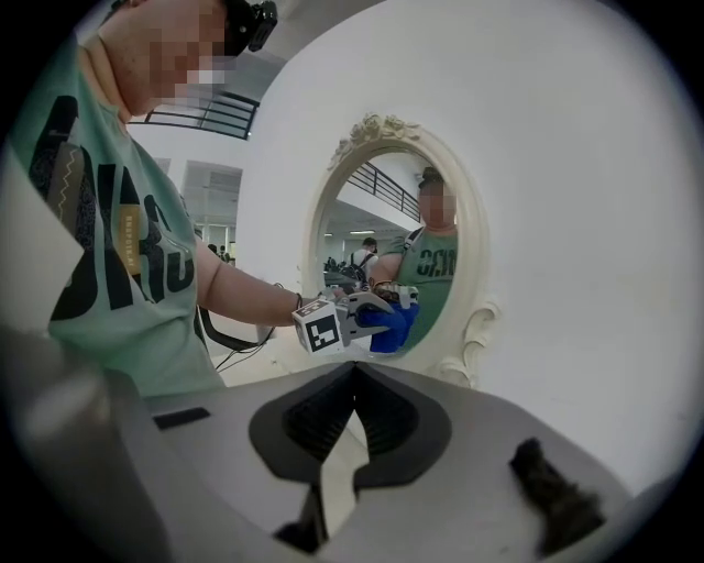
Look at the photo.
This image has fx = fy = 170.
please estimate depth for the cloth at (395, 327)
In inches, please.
13.1
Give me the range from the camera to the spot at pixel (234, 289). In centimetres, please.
29.0
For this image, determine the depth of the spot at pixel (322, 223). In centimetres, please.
56.0
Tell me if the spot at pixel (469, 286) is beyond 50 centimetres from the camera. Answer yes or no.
no
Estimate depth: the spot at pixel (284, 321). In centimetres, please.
33.0
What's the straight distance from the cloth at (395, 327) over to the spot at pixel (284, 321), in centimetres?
23.3
